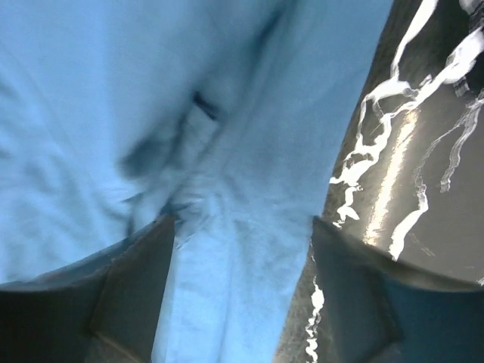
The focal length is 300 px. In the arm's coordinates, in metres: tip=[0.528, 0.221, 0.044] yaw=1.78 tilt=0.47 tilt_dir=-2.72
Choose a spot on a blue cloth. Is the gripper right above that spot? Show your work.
Blue cloth: pixel (252, 175)
Going straight down, the gripper lands at: (246, 202)
Gap right in the image ~ 0.004 m
Gap up in the image ~ 0.018 m
Image right, in the arm's axes = (cos(yaw), sin(yaw)) = (cos(1.78), sin(1.78)) = (-0.208, 0.978)
Image up, in the arm's axes = (-sin(yaw), cos(yaw)) = (-0.978, -0.208)
Move = gap right * image right + gap up * image up = 0.004 * (-0.208, 0.978) + 0.018 * (-0.978, -0.208) = (-0.018, 0.000) m
Goal = tip + move = (0.528, 0.221) + (-0.018, 0.000) = (0.510, 0.221) m
Length of the move = sqrt((-0.018)**2 + 0.000**2) = 0.018 m
Lined up (within 0.02 m)? 0.018 < 0.02, so yes
